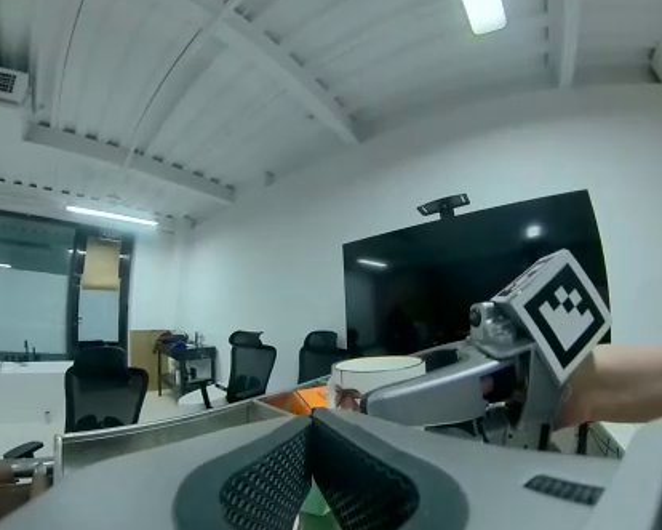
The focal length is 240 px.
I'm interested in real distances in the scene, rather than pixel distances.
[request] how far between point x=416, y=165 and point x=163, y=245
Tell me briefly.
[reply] Around 3.70 m, point to point.
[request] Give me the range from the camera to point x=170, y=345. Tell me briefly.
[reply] Somewhere near 2.53 m.
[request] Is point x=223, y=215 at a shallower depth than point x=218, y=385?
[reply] Nope.
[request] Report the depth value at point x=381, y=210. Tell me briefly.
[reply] Estimated at 1.80 m.
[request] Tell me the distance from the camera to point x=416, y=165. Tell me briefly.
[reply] Estimated at 1.70 m.
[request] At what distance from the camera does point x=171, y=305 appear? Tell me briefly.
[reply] Roughly 3.29 m from the viewpoint.
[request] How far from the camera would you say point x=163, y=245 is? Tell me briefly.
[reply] 3.36 m from the camera.
